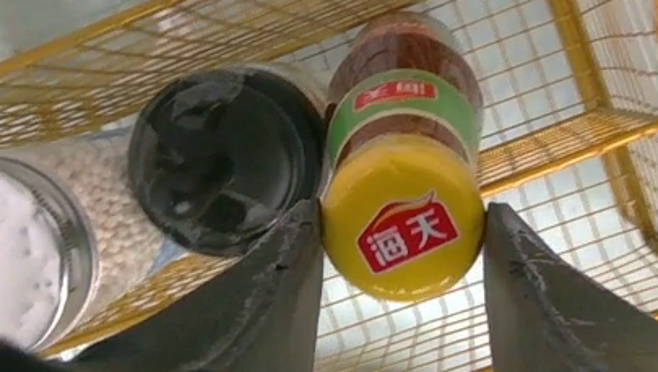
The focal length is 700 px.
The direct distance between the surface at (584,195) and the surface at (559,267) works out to 26.3 centimetres.
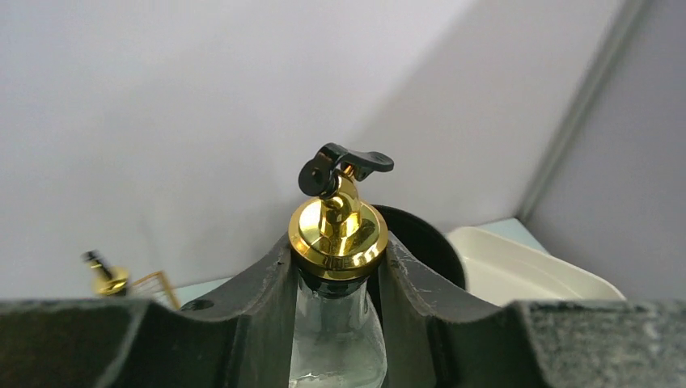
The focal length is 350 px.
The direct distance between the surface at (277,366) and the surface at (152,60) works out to 47.7 centimetres.
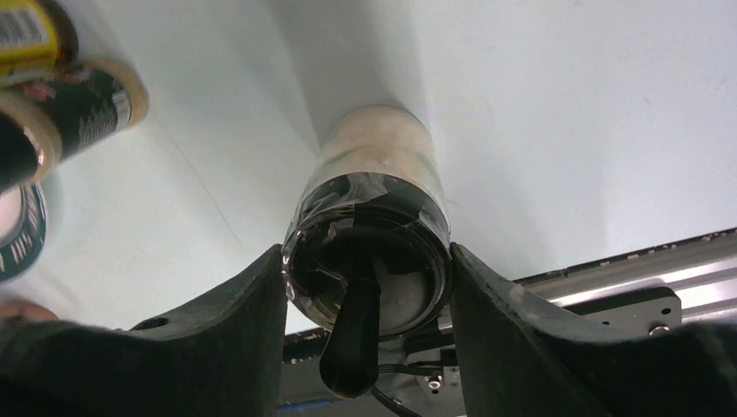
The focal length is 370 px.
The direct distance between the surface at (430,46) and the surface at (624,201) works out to 15.4 centimetres.
